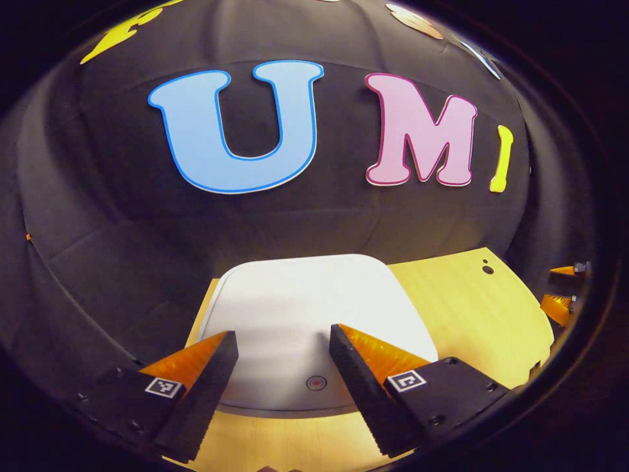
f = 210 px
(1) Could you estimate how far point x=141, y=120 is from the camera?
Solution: It's 246mm away.
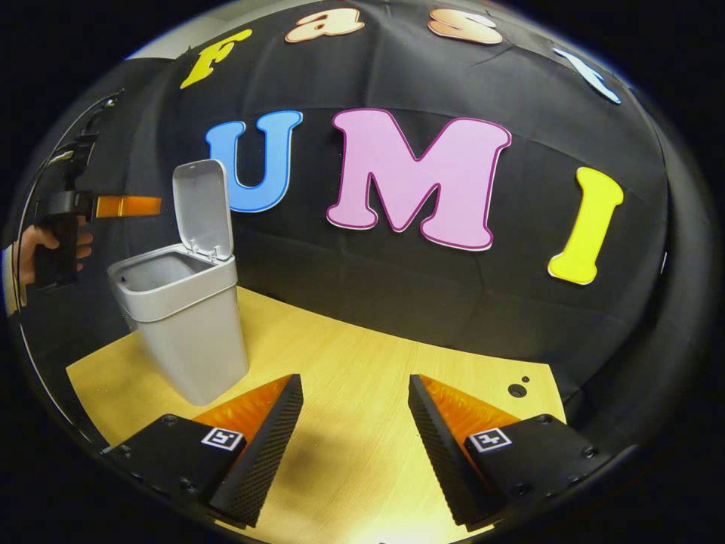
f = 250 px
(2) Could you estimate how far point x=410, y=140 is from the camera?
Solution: It's 398mm away.
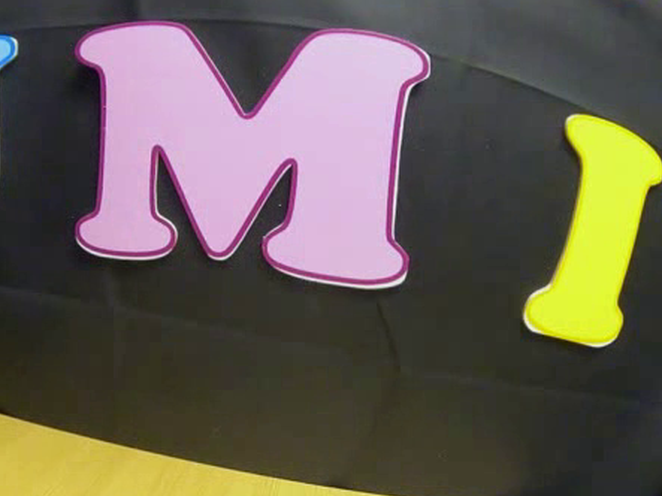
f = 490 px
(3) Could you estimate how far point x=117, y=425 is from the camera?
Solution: It's 556mm away.
